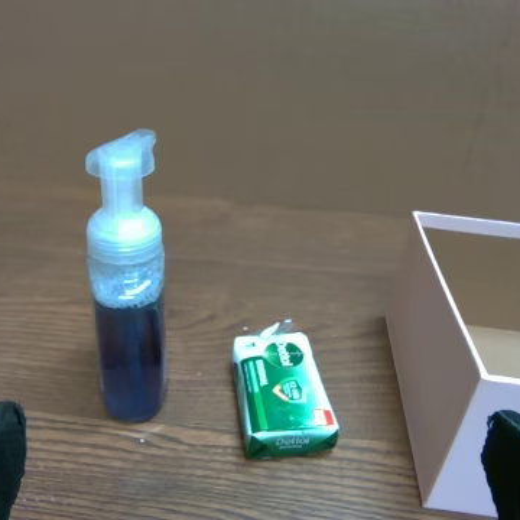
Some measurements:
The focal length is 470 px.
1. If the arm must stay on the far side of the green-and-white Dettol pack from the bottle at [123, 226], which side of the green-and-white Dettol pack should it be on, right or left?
right
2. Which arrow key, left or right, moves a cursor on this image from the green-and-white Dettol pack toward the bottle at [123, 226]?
left
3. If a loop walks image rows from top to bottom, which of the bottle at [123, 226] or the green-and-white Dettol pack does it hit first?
the bottle
